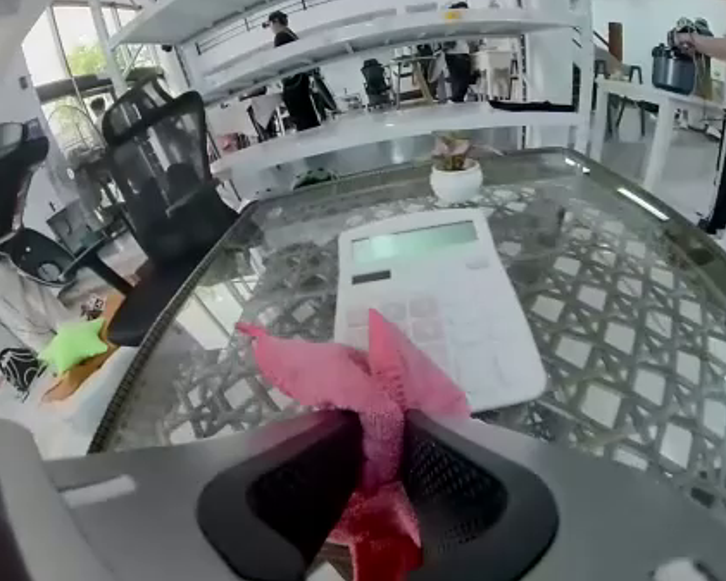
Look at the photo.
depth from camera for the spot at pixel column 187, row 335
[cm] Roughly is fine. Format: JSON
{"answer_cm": 26}
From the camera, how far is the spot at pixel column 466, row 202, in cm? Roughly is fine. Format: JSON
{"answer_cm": 32}
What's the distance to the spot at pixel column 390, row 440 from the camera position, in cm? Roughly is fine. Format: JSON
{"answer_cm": 10}
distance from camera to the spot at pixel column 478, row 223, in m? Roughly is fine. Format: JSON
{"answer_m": 0.18}
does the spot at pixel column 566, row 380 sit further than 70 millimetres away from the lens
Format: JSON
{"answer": true}
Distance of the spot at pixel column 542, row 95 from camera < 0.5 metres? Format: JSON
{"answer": false}
